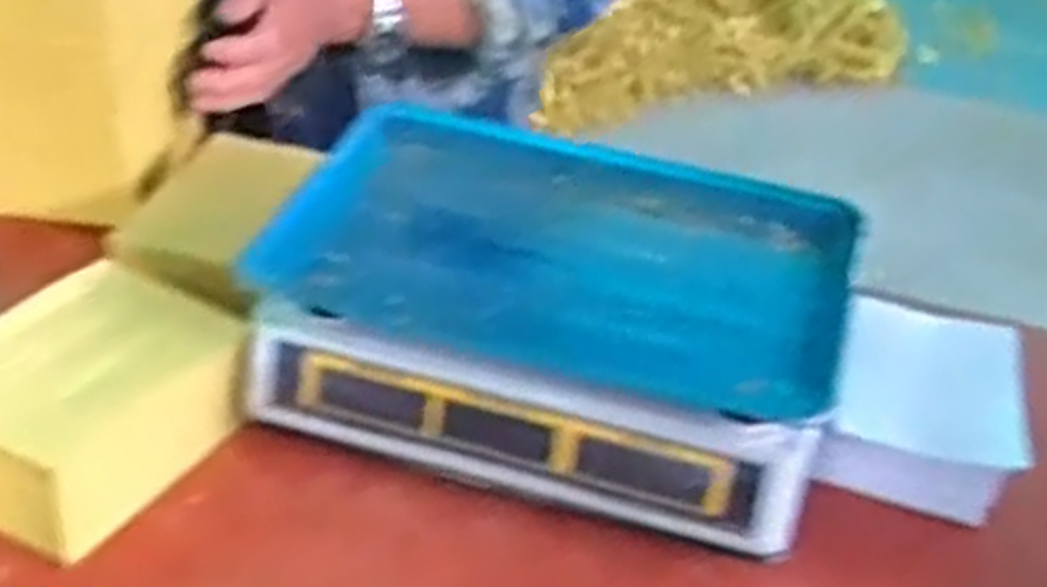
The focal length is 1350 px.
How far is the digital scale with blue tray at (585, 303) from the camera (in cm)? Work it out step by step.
Opposite edges: (242, 254), (836, 401)
Actual span ≈ 37.8 cm
Span in pixels = √((836 - 242)² + (401 - 254)²) = 612 px
Depth = focal length · actual span / span in pixels = 1350 · 37.8 / 612 = 83.4 cm
